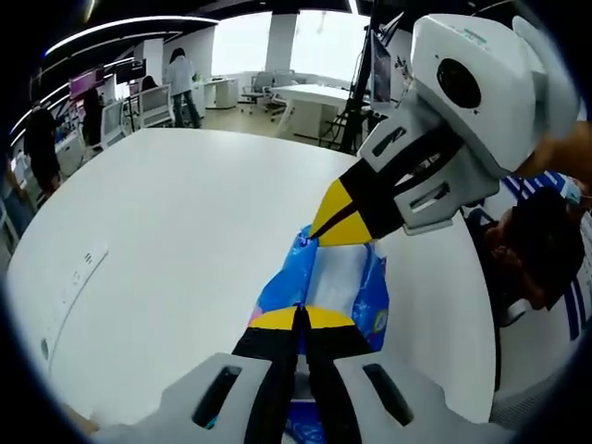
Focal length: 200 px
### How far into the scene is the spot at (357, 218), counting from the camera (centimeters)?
~11.6cm

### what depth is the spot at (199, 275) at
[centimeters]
~18.5cm

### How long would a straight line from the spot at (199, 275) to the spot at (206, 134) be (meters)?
~0.458m

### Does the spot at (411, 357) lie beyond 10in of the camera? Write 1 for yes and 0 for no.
0

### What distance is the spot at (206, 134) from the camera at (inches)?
~18.8in

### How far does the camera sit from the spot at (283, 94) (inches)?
~64.1in

